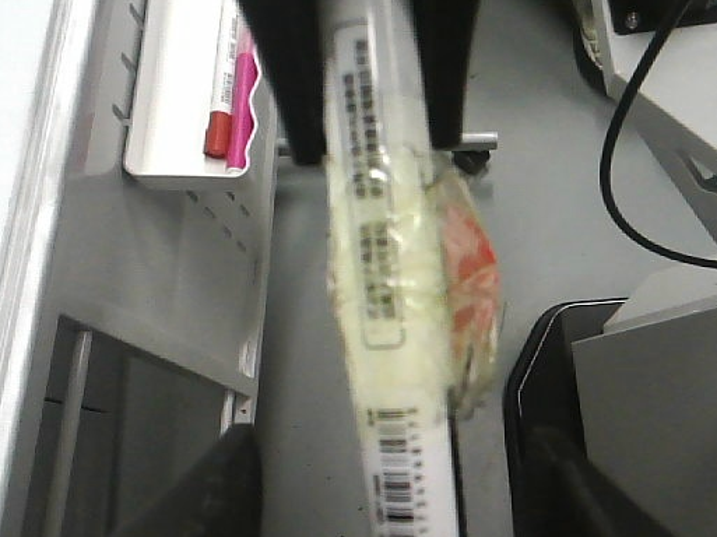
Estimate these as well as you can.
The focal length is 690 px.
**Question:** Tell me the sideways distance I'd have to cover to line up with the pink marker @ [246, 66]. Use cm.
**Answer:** About 9.8 centimetres to the left.

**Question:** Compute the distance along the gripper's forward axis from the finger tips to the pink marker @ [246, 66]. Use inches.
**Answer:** Around 16.7 inches to go.

